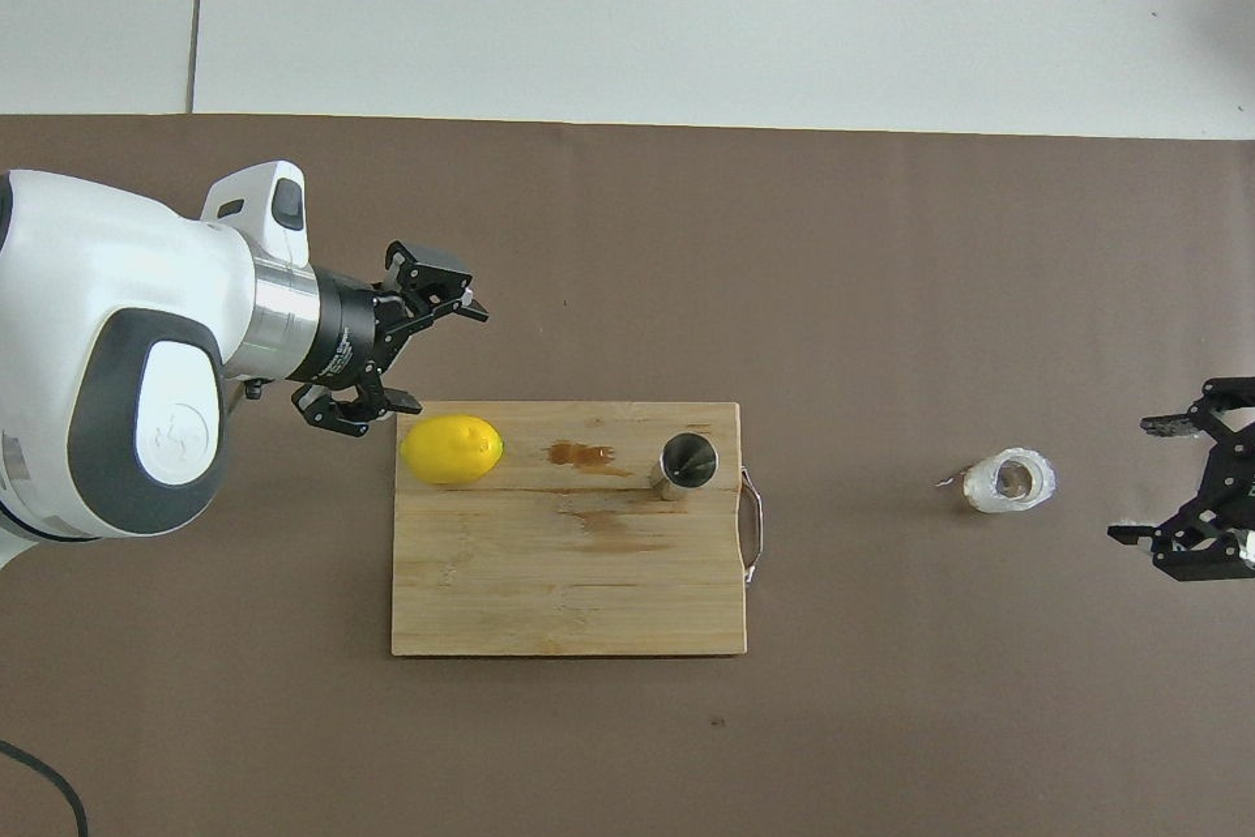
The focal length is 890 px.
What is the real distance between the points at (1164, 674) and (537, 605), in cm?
60.5
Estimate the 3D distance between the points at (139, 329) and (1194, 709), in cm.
96.0
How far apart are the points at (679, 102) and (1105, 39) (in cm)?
46.6
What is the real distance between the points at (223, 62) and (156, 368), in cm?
64.5
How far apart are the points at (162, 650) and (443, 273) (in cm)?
48.4
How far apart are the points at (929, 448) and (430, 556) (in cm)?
50.3
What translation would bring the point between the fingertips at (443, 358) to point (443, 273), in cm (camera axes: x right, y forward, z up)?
1.2, -8.7, 4.8
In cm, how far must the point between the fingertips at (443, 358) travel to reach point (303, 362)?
16.2
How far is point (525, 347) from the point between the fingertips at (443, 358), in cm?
19.9
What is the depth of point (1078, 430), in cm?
89.3
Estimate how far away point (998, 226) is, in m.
0.924
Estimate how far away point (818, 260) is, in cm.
92.2
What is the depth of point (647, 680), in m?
0.854
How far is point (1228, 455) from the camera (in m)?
0.623
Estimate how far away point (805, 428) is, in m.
0.891
